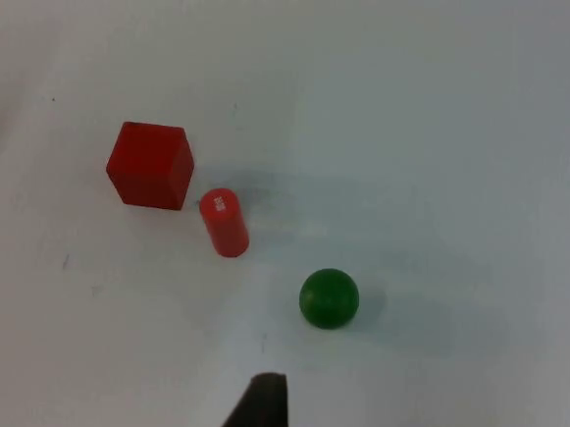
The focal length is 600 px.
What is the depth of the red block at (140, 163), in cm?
48.0
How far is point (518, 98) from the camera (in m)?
0.526
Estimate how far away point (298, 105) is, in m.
0.533
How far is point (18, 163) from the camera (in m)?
0.517
